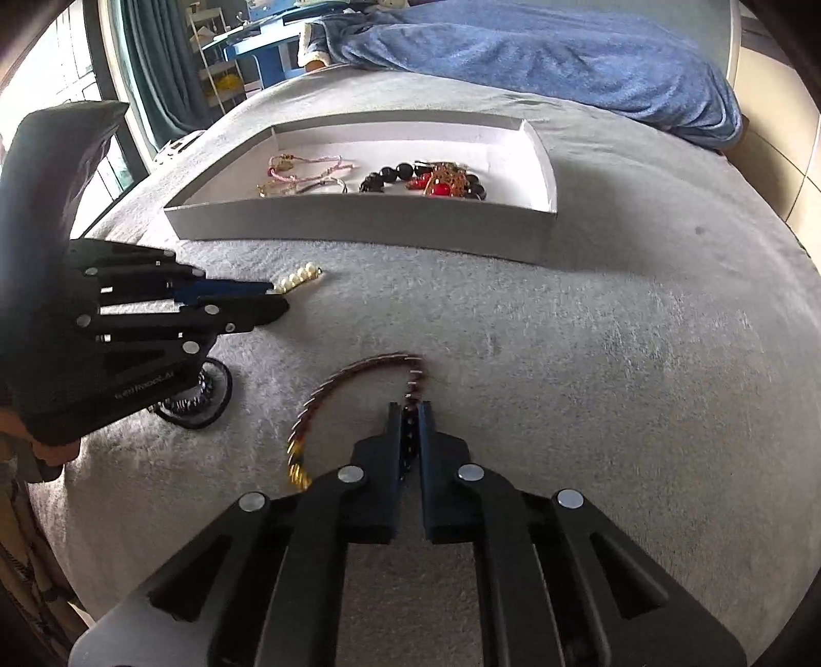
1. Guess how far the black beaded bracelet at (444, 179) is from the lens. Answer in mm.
197mm
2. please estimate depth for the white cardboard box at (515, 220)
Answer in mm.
148mm
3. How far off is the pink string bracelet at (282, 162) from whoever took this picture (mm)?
271mm
